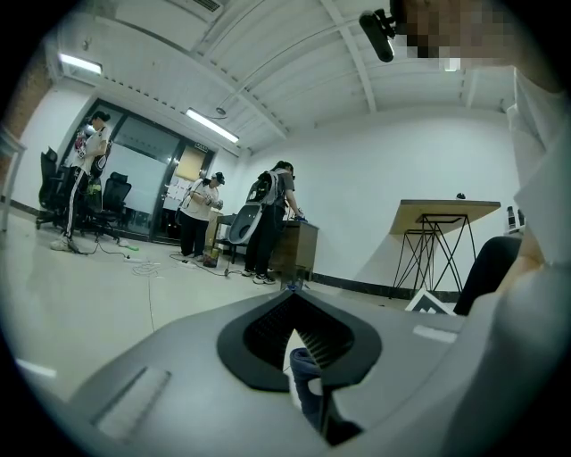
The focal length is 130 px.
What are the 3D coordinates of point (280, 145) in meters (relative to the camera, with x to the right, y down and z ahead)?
(-0.194, -1.834, 2.784)

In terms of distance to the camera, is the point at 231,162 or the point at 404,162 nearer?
the point at 404,162

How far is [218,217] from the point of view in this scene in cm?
270.9

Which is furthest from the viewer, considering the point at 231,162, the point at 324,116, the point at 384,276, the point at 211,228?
the point at 231,162

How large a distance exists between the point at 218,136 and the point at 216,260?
3148mm

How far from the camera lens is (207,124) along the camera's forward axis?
6.581ft

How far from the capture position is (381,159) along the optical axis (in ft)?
4.89

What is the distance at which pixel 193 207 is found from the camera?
5.669 feet

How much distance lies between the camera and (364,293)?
131.6 cm

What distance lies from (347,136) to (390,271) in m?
2.07

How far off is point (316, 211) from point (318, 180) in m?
0.51

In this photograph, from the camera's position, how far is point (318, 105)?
192.4 cm

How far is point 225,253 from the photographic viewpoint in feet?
9.49

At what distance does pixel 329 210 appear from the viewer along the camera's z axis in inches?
71.25

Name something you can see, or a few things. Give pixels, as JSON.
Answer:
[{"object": "small table", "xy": [446, 210]}]

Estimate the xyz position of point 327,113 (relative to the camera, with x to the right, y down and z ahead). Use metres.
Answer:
(0.731, -2.117, 2.057)

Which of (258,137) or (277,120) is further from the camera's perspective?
(258,137)

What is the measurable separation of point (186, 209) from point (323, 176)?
84.41 inches
